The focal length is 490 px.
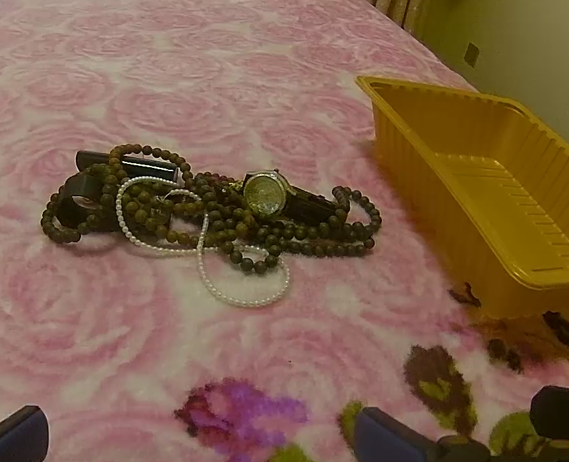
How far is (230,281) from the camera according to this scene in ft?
0.949

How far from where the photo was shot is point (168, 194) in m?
0.323

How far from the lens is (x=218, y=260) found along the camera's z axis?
0.302 m

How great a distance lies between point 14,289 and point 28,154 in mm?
158

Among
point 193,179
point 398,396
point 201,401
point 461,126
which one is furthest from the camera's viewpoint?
point 461,126

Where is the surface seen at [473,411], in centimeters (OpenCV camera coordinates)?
(10.8, 9.5, 24.6)

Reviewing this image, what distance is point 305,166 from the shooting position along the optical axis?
41.9 centimetres

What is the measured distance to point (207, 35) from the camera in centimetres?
69.8

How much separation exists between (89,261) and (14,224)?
0.215 ft

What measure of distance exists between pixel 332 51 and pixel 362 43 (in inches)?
3.83

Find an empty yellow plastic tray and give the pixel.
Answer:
(537, 264)

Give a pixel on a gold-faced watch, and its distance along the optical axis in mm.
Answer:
(264, 190), 334 mm

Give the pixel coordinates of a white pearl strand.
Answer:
[243,283]

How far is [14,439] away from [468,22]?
2.292 m

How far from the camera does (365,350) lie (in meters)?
0.268

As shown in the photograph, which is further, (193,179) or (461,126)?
(461,126)

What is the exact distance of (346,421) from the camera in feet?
0.743

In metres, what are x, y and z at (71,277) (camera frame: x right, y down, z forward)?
(-0.122, 0.025, 0.264)

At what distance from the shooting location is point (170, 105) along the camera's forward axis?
1.542 feet
